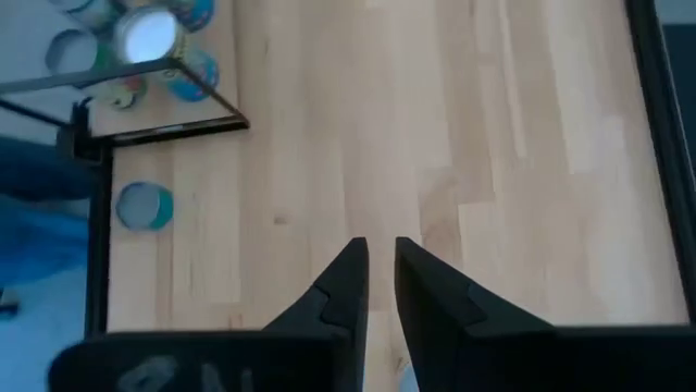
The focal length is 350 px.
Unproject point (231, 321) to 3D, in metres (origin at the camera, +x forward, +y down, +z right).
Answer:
(0.453, 0.165, -0.150)

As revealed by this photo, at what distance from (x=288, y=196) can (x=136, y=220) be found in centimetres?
20.1

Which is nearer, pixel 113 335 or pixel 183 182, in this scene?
pixel 113 335

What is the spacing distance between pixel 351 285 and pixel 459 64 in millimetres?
465

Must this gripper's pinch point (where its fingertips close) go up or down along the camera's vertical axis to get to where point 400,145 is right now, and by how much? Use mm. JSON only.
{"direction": "up", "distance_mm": 82}

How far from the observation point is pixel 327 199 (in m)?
0.461

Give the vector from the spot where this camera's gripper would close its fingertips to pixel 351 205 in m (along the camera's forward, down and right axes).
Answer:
(0.348, -0.004, -0.005)

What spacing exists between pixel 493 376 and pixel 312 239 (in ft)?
1.356

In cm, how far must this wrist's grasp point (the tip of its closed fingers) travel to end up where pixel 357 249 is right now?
1.9

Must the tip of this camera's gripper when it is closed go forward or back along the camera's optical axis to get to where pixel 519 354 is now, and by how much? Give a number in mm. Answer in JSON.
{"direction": "back", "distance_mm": 66}

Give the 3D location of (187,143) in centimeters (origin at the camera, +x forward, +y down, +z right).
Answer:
(49.6, -7.2, -22.6)

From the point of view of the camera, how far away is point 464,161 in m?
0.449

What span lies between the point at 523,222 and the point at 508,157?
0.084 m

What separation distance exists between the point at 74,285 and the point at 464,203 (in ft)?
4.668

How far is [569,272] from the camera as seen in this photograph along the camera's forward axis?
416 mm

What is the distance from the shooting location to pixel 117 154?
1.665 feet

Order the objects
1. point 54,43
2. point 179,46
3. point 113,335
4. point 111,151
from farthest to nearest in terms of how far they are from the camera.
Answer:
point 111,151 → point 54,43 → point 179,46 → point 113,335

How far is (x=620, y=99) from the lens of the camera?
1.435 ft

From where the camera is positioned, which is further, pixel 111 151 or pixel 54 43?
pixel 111 151

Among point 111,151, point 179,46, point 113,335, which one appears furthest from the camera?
point 111,151

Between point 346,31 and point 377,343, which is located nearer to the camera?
point 377,343

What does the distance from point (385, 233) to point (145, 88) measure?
36.9 cm

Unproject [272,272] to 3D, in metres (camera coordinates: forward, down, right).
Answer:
(0.456, 0.102, -0.097)

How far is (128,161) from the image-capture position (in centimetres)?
50.4

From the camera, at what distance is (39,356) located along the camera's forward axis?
4.009 feet

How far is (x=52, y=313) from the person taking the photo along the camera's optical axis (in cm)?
124.1

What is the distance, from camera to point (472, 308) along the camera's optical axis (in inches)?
2.47
